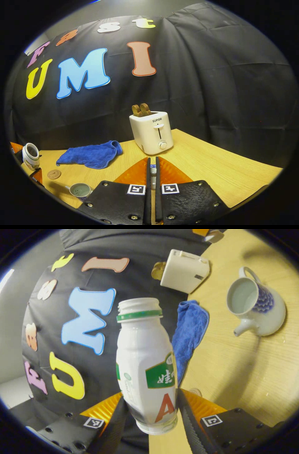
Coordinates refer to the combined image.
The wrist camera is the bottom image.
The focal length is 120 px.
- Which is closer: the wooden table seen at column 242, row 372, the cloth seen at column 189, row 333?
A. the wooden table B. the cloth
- A
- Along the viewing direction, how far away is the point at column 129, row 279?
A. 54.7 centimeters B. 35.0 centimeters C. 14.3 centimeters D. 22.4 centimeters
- A
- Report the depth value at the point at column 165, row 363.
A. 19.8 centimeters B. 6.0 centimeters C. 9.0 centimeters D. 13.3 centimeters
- C
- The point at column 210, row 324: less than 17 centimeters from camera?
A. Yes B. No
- B
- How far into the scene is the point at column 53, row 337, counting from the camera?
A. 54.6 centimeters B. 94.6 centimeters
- A
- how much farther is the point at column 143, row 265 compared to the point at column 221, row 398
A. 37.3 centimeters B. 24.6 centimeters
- A
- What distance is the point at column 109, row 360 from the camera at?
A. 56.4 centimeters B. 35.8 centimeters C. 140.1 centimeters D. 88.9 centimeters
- A
